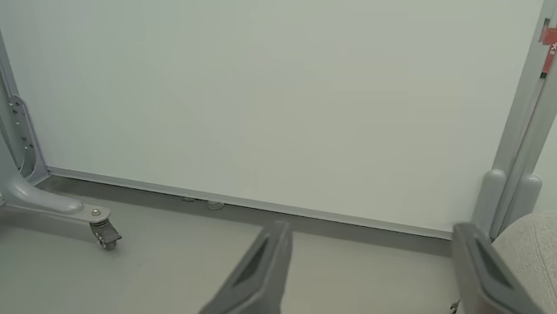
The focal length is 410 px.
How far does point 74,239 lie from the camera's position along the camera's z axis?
2.944 feet

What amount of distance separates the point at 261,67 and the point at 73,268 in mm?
518

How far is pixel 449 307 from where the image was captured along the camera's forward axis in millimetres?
695

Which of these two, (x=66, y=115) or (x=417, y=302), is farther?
(x=66, y=115)

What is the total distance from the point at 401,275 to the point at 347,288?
0.122m

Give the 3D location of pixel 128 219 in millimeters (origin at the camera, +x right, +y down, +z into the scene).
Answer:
(-329, 143, 959)

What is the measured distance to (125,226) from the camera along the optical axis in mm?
937

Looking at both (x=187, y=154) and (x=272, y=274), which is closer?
(x=272, y=274)

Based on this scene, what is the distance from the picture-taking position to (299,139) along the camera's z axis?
2.594 ft

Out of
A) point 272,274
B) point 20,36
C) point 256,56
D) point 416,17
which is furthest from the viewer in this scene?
point 20,36

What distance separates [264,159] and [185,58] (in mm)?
232

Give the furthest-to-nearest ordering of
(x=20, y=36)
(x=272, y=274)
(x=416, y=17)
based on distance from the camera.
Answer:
(x=20, y=36), (x=416, y=17), (x=272, y=274)

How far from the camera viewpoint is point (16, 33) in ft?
2.848

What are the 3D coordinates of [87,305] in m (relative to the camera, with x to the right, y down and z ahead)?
(-0.326, 0.258, 0.735)

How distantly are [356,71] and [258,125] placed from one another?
0.217 m

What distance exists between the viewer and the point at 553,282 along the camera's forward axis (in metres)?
0.312

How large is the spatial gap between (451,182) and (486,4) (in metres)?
0.318

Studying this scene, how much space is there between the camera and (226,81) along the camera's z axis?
0.785 metres

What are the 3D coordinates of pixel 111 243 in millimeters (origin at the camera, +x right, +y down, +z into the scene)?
(-321, 172, 839)

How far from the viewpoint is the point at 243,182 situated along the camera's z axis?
0.873 m

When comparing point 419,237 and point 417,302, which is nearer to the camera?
point 417,302

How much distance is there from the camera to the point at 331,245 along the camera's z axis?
86.9 cm

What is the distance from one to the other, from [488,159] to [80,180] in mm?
960
